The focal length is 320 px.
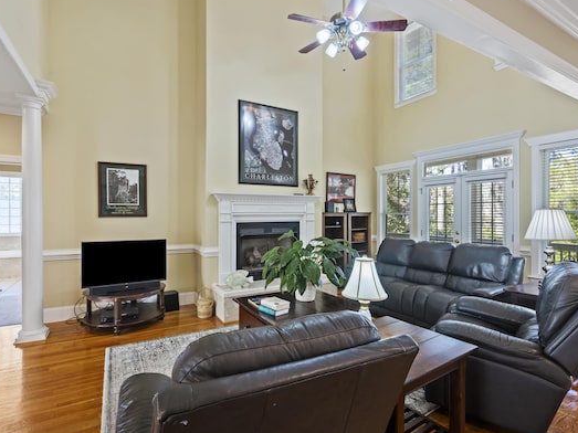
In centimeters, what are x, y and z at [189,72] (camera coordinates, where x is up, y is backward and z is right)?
(220, -497, -152)

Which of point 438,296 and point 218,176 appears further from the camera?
point 218,176

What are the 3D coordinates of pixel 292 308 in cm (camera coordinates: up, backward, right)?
(-82, -288, 3)

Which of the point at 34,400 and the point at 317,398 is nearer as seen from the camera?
the point at 317,398

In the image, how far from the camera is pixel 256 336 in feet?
3.56

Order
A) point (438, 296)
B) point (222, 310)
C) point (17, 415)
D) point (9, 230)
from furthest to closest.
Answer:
point (9, 230), point (222, 310), point (438, 296), point (17, 415)

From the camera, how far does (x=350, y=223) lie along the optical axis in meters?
6.20

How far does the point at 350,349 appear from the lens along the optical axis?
1.12 metres

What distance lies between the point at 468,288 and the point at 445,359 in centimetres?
235

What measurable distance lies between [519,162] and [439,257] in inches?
74.9

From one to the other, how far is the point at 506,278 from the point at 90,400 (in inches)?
162

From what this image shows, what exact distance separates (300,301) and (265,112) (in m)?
3.13

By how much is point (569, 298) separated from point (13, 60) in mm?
4194

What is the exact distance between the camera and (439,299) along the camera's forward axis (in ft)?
11.2

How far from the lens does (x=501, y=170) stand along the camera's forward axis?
188 inches

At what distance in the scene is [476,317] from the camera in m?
2.61

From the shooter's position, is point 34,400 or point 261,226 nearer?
point 34,400

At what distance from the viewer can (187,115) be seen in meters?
4.95

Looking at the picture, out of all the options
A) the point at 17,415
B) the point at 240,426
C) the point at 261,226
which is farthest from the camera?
the point at 261,226

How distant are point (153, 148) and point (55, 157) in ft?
3.85

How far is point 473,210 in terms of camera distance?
5171 mm

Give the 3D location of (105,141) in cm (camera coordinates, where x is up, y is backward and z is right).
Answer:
(100, -438, -248)

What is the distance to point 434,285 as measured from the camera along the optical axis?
3.94m
